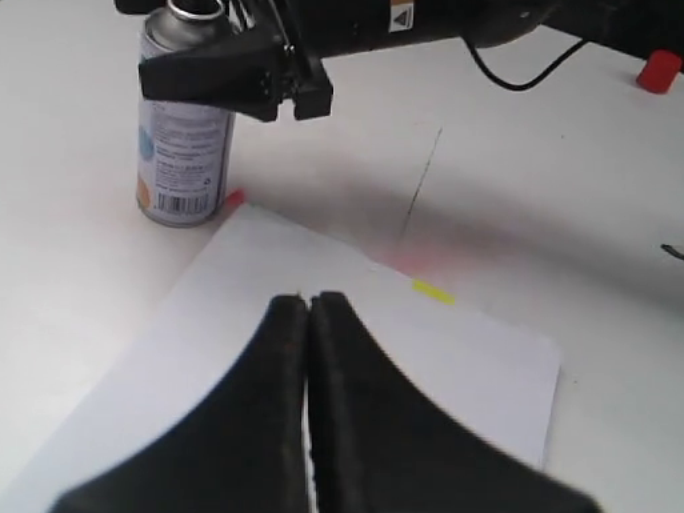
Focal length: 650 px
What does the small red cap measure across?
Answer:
For the small red cap, the width is 3.5 centimeters.
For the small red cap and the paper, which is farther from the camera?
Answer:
Of the small red cap and the paper, the more remote from the camera is the small red cap.
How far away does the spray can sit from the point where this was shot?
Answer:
The range from the camera to the spray can is 39.7 centimeters.
